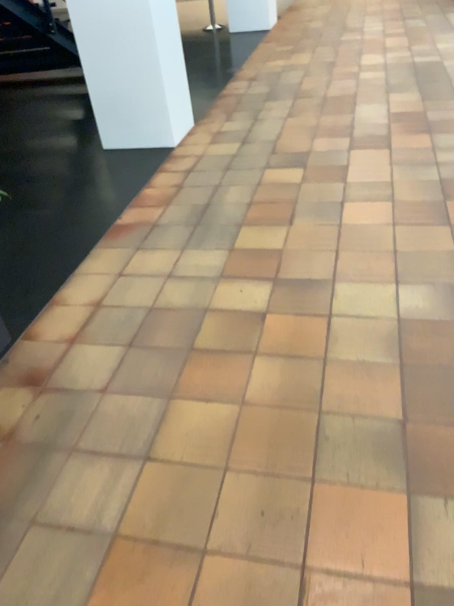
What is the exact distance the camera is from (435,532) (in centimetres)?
134

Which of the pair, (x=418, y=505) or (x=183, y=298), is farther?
(x=183, y=298)

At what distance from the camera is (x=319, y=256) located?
7.99 feet

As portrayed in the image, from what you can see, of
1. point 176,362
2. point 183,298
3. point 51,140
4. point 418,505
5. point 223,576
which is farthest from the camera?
point 51,140

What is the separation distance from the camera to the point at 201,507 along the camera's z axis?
57.8 inches

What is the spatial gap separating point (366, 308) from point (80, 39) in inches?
110

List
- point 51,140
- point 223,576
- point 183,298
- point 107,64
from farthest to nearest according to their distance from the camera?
1. point 51,140
2. point 107,64
3. point 183,298
4. point 223,576

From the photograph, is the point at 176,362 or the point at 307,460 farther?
the point at 176,362

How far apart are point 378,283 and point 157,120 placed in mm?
2263

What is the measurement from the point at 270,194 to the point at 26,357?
163 centimetres

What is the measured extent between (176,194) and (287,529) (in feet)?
7.35

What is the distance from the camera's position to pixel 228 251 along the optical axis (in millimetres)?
2565

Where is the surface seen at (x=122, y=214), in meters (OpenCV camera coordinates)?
(-0.60, -0.51, 3.05)

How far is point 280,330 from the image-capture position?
79.9 inches

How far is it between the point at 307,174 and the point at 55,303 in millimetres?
1683

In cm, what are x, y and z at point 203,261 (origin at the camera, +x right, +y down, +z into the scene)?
(-11, -20, 252)

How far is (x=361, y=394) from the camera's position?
5.69 ft

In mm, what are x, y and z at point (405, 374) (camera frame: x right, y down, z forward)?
(598, 239, 1780)

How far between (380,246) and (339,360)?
0.80 m

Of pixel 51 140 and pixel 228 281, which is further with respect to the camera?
pixel 51 140

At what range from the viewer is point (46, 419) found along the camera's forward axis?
5.91 ft

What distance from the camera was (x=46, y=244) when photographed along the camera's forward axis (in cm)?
286

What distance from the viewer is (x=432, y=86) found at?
4468 millimetres
